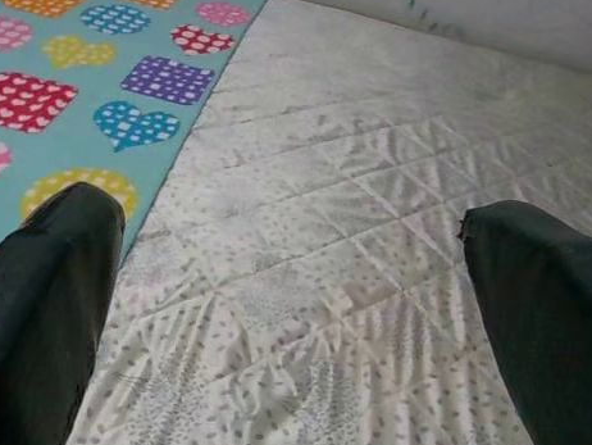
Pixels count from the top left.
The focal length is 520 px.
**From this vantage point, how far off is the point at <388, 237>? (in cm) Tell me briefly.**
68.8 cm or so.

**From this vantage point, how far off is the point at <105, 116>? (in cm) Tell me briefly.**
73.6 cm or so.

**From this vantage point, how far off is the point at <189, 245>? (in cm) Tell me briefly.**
59.8 cm or so.

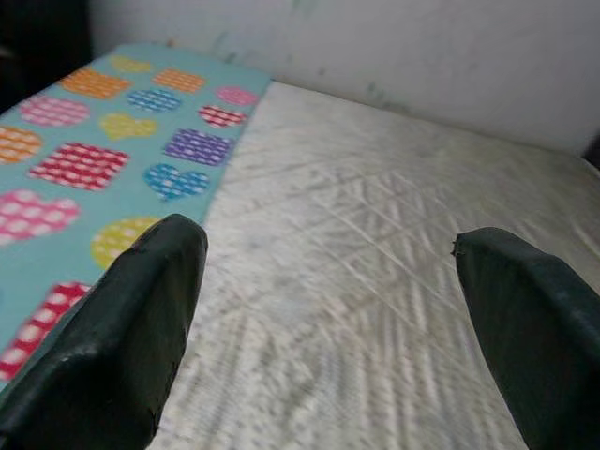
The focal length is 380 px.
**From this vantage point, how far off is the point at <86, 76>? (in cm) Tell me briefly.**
97.8 cm or so.

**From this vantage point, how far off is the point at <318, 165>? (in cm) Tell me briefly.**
91.2 cm or so.

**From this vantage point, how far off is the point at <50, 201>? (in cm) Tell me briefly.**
61.9 cm or so.

